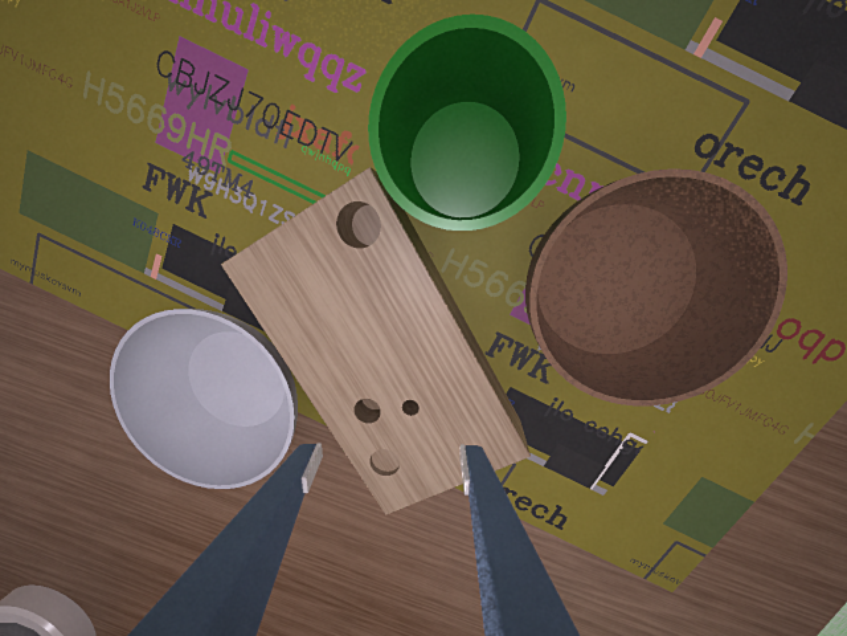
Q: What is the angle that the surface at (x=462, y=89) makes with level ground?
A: 87°
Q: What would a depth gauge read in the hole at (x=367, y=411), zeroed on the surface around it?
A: 0.6 inches
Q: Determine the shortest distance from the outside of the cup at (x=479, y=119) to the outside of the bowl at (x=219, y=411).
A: 4.2 inches
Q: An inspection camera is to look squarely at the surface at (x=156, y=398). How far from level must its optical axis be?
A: 33°
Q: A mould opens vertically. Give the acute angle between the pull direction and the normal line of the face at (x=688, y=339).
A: 73°
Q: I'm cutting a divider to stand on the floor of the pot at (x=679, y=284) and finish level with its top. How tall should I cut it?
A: 1.6 inches
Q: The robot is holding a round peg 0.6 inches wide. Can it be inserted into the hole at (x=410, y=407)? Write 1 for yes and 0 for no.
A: 0
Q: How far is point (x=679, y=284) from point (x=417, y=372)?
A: 5.9 inches
